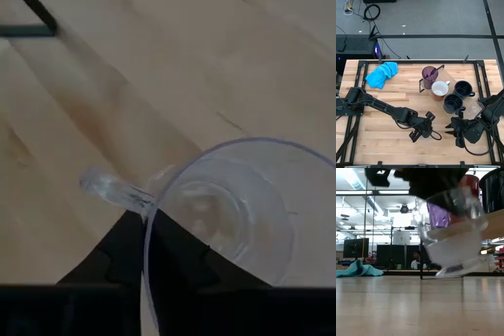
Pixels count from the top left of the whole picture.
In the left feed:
the depth at the surface at (215,39)? No need to be exact. ~22 cm
Distance, the surface at (215,39) to the surface at (132,184)? No need to be exact. ~11 cm
Can you tell how far the surface at (43,218) is from the camera? No need to be exact. ~22 cm
If I drew a straight line from the surface at (43,218) to the surface at (322,102), how long would it be? No need to be exact. ~20 cm
